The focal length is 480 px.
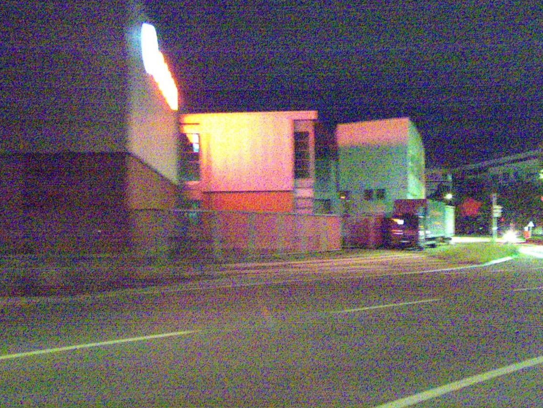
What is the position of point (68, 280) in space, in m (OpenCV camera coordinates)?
(-4.18, 1.49, 9.43)

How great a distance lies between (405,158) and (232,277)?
37.1 metres

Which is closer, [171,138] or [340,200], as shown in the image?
[171,138]

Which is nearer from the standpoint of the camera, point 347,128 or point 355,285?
point 355,285

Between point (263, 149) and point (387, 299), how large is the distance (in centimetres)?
2592

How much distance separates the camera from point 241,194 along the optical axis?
1345 inches

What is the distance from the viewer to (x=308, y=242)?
27879 mm

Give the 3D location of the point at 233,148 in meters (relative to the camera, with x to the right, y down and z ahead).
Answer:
(-2.74, -3.79, 34.22)

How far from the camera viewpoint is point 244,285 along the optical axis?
35.3ft

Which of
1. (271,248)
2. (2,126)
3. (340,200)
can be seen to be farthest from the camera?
(340,200)

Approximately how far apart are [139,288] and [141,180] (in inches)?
514

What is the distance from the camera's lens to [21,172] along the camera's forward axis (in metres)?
18.7

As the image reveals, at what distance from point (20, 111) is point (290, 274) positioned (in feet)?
43.9

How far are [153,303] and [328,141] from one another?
42.5 meters

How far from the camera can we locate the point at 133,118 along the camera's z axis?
66.2ft

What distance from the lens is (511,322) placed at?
7545 mm

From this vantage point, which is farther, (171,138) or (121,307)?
(171,138)

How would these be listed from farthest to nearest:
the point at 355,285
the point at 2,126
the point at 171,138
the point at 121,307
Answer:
1. the point at 171,138
2. the point at 2,126
3. the point at 355,285
4. the point at 121,307

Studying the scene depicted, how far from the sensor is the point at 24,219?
18591 mm

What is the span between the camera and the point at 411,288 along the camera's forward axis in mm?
10872

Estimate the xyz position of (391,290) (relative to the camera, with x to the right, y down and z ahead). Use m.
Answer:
(2.60, 1.81, 10.49)

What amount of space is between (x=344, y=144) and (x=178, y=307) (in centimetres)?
4154

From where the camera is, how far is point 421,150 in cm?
6213
